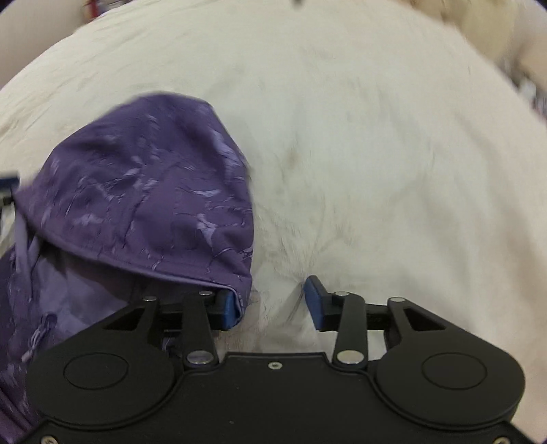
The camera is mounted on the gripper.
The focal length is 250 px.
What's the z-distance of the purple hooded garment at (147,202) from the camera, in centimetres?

In camera coordinates, the purple hooded garment at (147,202) has a depth of 15.6 cm.

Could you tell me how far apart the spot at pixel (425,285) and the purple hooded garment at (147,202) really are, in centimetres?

Straight-line distance, the spot at pixel (425,285) to the purple hooded garment at (147,202): 19.8 cm.

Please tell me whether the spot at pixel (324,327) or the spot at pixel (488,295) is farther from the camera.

Between the spot at pixel (324,327) and the spot at pixel (488,295), the more distant from the lens is the spot at pixel (488,295).

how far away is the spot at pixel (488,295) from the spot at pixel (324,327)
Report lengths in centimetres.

From the spot at pixel (324,327) to the spot at pixel (488,295) it is 15.0 cm.

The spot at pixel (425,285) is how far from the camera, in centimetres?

From where the picture was taken, the spot at pixel (425,285) is about 15.1 cm away.

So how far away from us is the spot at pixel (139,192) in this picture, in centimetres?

The spot at pixel (139,192) is at a depth of 15.8 cm.

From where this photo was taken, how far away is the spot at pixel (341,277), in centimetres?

The spot at pixel (341,277) is at a depth of 15.8 cm.

